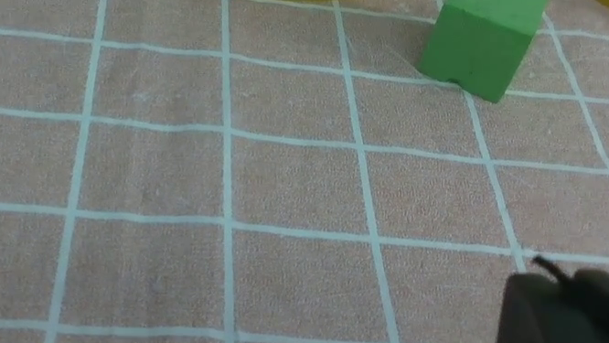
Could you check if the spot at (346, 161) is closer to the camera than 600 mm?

yes

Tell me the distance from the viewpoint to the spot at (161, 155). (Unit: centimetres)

about 26.7 cm

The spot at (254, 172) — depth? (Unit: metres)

about 0.272 m

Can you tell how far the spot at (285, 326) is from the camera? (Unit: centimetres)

about 23.6 cm

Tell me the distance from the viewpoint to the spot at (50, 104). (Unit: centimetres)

about 27.0 cm

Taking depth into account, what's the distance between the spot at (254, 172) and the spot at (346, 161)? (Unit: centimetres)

about 3.4 cm

